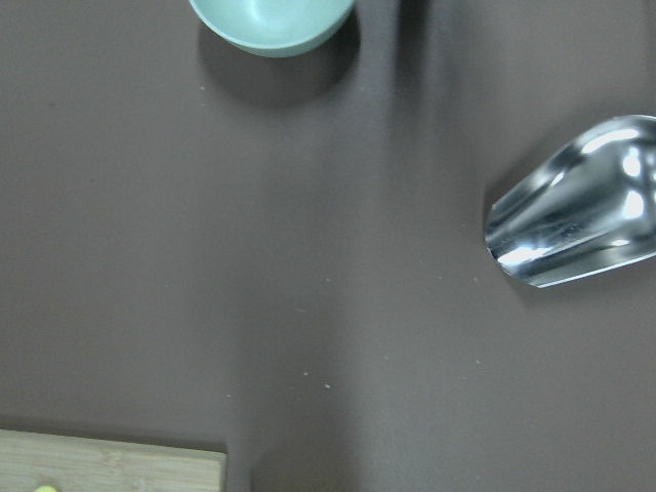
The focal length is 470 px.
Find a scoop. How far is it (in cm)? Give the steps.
Position in the image: (577, 219)
Edge pixels: (561, 148), (597, 273)
Apparent size = √((597 − 561)² + (273 − 148)²) = 130 px
Physical size ≈ 9.2 cm
Depth = focal length × physical size / apparent size = 470 × 9.2 / 130 = 33.3 cm
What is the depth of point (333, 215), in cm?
38.0
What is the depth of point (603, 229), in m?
0.337
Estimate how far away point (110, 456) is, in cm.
36.6
